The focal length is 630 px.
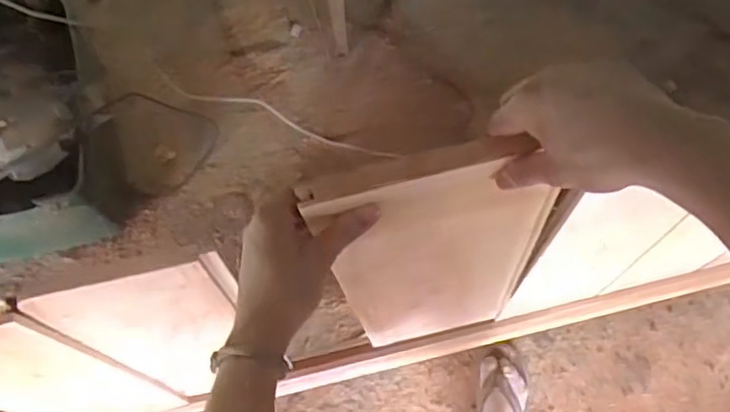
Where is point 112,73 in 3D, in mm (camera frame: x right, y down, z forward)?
(-610, -319, 1515)

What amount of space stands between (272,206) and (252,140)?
1.11 m

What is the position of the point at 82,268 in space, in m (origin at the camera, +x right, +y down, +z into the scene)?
(-0.659, 0.146, 1.461)

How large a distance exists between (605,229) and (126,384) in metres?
0.90

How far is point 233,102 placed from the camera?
1.52 m

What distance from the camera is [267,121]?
1542 mm

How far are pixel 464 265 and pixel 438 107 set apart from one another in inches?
34.06

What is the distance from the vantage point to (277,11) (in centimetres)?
164.6

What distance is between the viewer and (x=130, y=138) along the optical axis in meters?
1.47

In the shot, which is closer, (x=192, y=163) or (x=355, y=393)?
(x=355, y=393)

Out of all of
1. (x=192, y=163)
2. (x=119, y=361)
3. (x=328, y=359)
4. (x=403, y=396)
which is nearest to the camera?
(x=119, y=361)

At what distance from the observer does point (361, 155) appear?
1.49 metres

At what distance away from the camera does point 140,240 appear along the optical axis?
1.47m

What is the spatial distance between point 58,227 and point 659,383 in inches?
52.78

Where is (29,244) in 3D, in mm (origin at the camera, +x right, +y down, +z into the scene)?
(-713, 82, 1334)

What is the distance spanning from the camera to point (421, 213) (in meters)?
0.56

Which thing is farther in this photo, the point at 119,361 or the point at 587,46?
the point at 587,46

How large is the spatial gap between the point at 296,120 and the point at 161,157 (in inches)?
13.15

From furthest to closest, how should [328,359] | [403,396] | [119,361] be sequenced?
[403,396], [328,359], [119,361]

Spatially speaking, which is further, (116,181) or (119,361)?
(116,181)

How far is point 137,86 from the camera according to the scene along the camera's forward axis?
1.48 m

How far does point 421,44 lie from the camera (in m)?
1.62

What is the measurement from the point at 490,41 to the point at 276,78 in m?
0.55
